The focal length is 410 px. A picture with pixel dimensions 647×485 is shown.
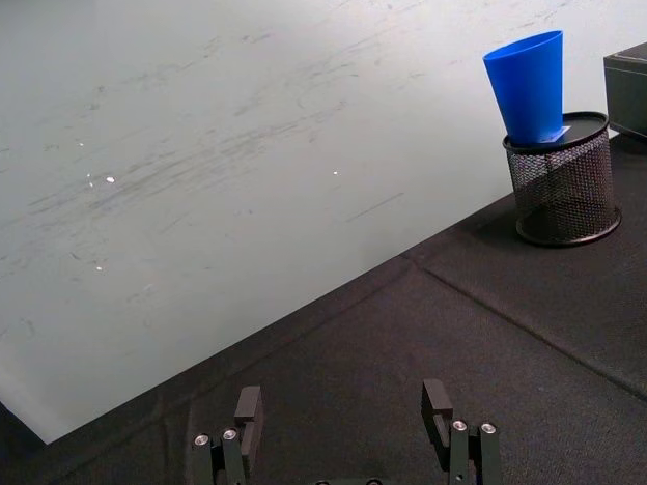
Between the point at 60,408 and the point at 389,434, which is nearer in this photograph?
the point at 389,434

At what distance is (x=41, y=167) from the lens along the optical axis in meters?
0.571

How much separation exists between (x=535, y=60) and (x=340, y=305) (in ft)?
0.921

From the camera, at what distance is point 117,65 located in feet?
1.829

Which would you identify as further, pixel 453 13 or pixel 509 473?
pixel 453 13

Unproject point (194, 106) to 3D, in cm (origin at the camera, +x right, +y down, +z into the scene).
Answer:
(-19.1, -20.2, 60.2)

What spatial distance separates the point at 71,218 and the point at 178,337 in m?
0.261

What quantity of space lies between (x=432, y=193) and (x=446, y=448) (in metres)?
0.667

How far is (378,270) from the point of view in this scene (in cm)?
45.5

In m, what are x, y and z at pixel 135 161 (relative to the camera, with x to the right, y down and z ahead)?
(-0.279, -0.121, 0.604)

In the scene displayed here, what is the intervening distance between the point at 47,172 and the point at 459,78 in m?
0.672

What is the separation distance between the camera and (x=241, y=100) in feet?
2.025

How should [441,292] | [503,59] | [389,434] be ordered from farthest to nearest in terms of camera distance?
[441,292]
[503,59]
[389,434]

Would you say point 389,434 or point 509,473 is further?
point 389,434

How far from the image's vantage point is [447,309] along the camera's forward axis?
0.359 metres

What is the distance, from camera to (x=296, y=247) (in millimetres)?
722

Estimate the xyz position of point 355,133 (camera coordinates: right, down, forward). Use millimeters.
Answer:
(53, -184, 686)

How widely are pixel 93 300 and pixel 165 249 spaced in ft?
0.455

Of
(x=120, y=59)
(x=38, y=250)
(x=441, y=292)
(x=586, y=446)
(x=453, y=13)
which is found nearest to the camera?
(x=586, y=446)

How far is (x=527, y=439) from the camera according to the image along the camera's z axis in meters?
0.235

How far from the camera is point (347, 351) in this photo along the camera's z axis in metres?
0.361

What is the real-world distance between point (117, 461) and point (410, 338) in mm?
271

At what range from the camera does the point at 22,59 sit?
52.6 cm
